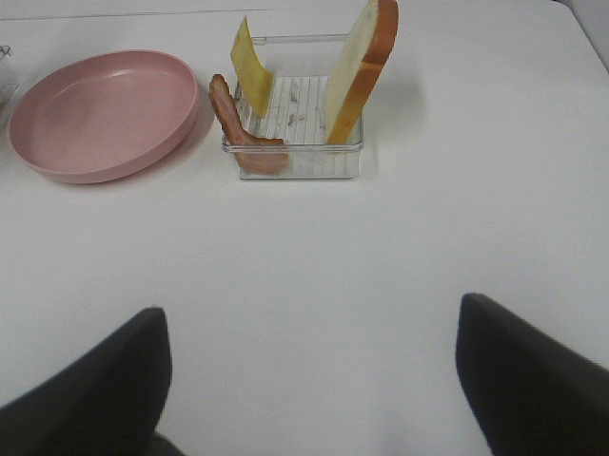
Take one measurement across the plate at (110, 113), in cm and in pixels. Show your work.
Actual span ≈ 20.1 cm
Edges: (14, 148), (198, 86)
Span in the image = √((198 - 14)² + (148 - 86)²) = 194 px
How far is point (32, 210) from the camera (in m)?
0.474
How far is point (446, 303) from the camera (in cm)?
37.8
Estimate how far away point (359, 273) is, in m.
0.402
